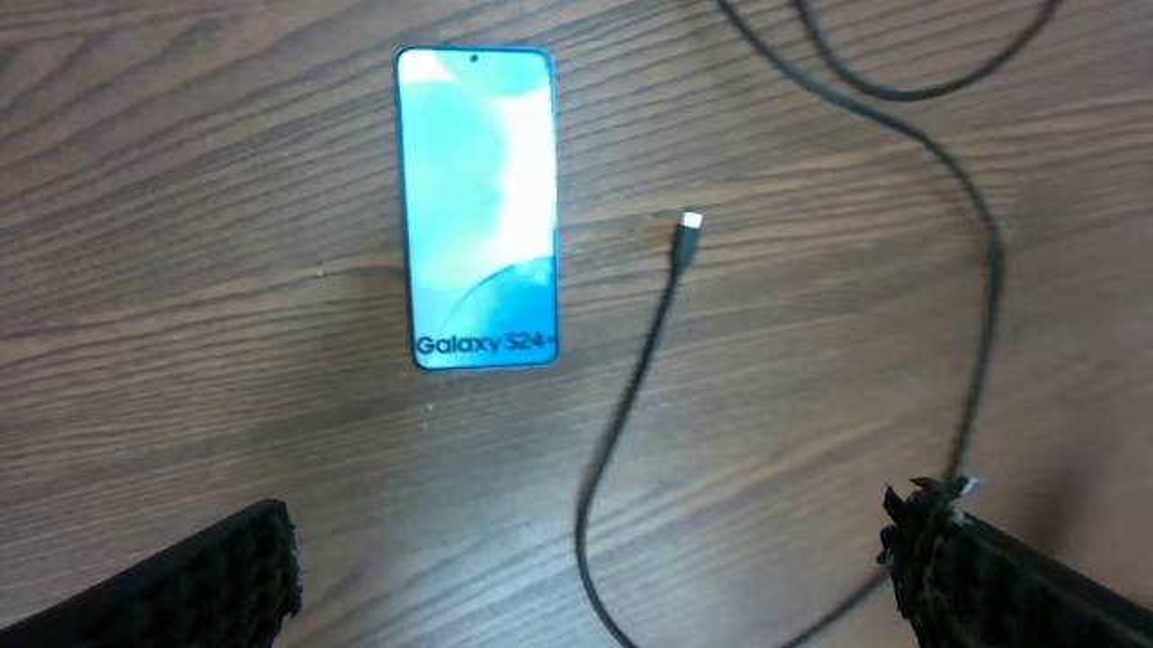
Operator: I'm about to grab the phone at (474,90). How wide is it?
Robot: 7.4 cm.
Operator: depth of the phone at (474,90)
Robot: 28.1 cm.
